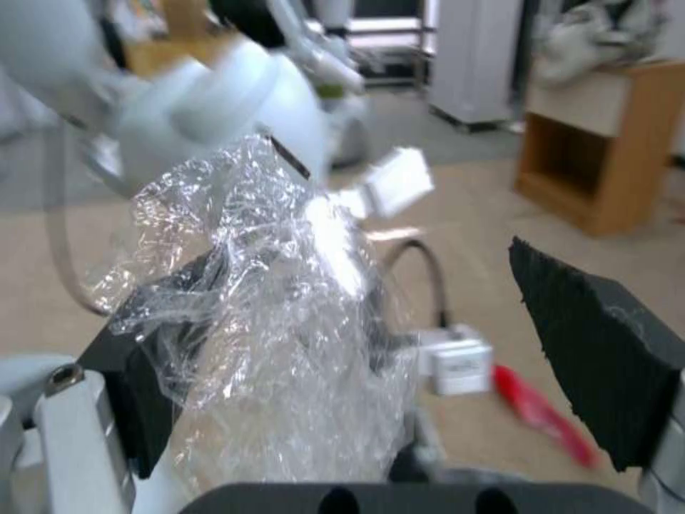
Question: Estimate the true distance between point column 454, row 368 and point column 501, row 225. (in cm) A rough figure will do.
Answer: About 127 cm apart.

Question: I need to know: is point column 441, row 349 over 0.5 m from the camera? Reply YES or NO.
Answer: NO

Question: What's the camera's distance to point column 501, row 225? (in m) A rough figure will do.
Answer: 1.38 m from the camera.

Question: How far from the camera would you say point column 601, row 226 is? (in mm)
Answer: 1247 mm or so.

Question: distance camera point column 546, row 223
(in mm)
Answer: Maybe 1360 mm.

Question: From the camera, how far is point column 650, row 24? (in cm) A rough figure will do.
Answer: I'd estimate 110 cm.

